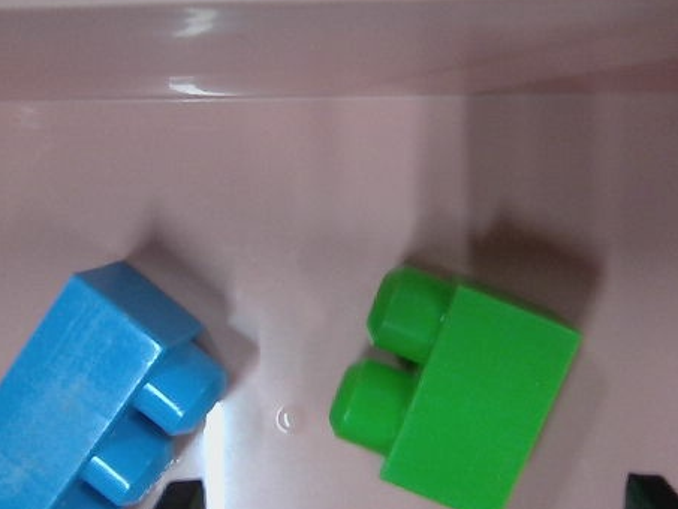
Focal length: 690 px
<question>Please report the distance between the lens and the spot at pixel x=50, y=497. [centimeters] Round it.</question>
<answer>It's about 22 cm away.</answer>
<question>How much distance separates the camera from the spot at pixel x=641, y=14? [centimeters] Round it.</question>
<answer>12 cm or so.</answer>
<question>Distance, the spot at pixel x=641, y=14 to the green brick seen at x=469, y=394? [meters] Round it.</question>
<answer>About 0.11 m apart.</answer>
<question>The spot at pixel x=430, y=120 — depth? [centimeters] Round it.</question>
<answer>Maybe 22 cm.</answer>
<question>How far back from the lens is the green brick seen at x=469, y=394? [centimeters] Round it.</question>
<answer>About 20 cm from the camera.</answer>
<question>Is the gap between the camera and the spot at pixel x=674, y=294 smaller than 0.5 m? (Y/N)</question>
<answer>Y</answer>
